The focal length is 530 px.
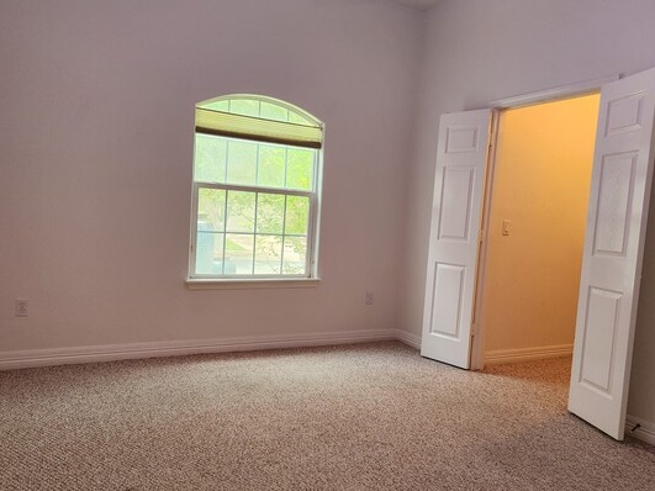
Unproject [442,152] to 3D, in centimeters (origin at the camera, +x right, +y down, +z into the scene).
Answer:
(94, -76, 435)

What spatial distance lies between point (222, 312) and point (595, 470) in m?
2.79

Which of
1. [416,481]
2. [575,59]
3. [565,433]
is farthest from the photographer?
[575,59]

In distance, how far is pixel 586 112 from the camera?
4505 millimetres

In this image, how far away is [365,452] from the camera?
8.41 ft

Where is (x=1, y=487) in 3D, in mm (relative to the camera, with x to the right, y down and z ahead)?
(-1282, 955, 2079)

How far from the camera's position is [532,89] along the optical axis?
3.80 metres

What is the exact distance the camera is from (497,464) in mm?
2513

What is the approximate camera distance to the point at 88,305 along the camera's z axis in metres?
3.76

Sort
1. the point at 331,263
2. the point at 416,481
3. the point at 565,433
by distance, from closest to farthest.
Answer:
the point at 416,481 < the point at 565,433 < the point at 331,263

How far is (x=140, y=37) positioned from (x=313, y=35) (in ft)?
4.56

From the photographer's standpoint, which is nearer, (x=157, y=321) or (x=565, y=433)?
(x=565, y=433)

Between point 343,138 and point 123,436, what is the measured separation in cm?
296

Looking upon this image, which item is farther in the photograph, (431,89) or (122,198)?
(431,89)

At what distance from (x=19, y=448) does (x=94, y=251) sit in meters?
1.61

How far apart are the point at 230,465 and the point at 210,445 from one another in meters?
0.23

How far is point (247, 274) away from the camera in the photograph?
171 inches

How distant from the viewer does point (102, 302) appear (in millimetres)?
3808

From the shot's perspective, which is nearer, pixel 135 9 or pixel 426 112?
pixel 135 9

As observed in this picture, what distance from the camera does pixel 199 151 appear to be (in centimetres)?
410

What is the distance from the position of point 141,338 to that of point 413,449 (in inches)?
89.8

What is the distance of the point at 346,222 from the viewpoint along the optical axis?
4.67 m

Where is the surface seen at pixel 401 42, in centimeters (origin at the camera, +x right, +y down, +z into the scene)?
(67, -182, 479)
